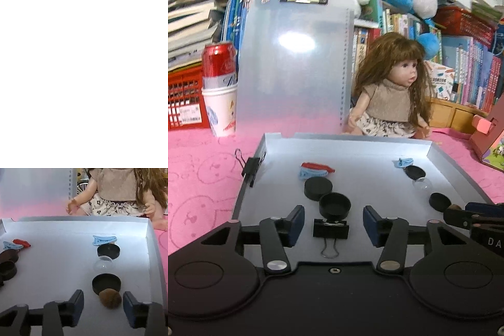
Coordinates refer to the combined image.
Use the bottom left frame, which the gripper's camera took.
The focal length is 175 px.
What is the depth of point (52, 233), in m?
0.310
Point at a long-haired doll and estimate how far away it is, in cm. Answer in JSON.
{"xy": [119, 173], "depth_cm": 32.4}
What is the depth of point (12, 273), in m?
0.216
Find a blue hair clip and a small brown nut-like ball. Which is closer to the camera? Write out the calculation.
Blue hair clip: at (104, 239), depth: about 27.4 cm
Small brown nut-like ball: at (110, 298), depth: about 17.2 cm
Compare the depths: 17.2 < 27.4
Answer: small brown nut-like ball
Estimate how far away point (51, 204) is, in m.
0.377
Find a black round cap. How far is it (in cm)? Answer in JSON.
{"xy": [106, 282], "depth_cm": 20.2}
